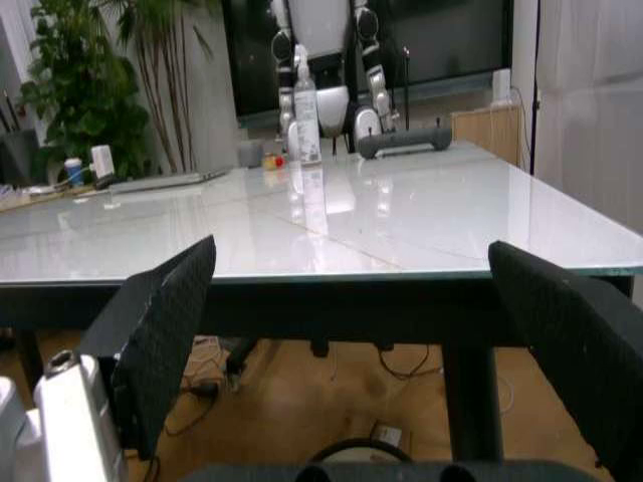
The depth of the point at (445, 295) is 0.7 ft.
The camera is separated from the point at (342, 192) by 1.5 ft.
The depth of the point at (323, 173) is 2.2 ft.
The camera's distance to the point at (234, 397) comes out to 4.8 ft.
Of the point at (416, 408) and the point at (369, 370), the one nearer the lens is the point at (416, 408).
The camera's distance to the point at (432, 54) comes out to 7.0 ft.
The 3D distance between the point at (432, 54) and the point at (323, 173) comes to 6.0 ft.
